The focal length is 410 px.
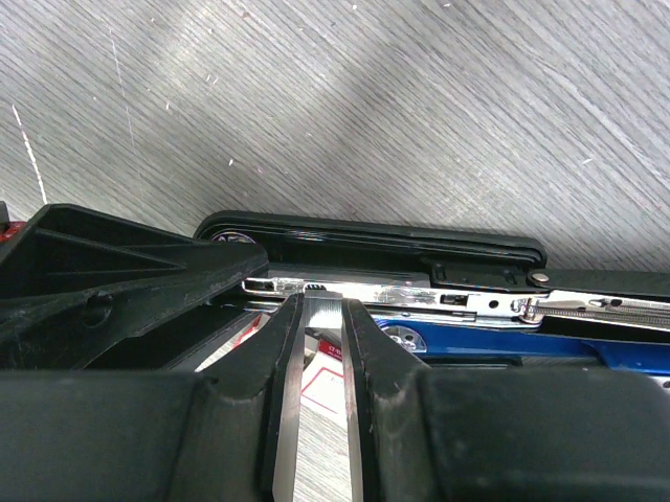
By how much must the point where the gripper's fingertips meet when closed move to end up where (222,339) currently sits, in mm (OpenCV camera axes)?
(-39, 15, 10)

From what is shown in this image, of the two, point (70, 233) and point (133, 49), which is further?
point (133, 49)

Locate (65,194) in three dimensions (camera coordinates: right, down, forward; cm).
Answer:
(-12.8, -3.0, 19.8)

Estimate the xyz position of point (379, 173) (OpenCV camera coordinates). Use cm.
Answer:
(2.1, -3.5, 17.2)

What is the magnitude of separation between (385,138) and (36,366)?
13.7 centimetres

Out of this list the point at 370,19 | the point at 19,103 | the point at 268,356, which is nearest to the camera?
the point at 268,356

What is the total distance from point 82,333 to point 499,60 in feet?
0.53

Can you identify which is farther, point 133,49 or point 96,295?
point 133,49

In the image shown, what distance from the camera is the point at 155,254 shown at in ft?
0.48

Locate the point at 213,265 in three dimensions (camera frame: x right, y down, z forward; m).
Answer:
(-0.042, 0.003, 0.149)

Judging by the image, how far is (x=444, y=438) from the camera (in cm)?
3.1

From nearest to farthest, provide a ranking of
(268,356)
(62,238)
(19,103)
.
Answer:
(268,356) < (62,238) < (19,103)

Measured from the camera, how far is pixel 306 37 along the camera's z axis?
0.15 m

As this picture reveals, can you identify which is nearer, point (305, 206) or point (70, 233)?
point (70, 233)

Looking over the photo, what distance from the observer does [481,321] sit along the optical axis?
166 millimetres

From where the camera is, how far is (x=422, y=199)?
0.573 feet

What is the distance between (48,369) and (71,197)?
0.13 metres

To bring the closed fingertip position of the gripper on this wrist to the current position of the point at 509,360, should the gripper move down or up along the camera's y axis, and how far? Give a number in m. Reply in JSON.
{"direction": "down", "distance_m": 0.030}

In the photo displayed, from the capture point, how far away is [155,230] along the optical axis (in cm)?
15.2

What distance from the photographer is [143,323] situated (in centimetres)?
11.9

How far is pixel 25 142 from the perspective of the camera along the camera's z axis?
0.19m

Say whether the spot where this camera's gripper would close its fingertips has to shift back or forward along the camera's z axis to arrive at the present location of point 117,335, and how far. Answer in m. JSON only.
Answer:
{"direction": "back", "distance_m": 0.038}

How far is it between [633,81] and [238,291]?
0.17 m

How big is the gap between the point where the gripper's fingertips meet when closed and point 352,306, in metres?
0.02

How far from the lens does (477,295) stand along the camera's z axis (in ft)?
0.53

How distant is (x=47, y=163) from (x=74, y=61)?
0.05m

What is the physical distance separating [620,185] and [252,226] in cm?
15.2
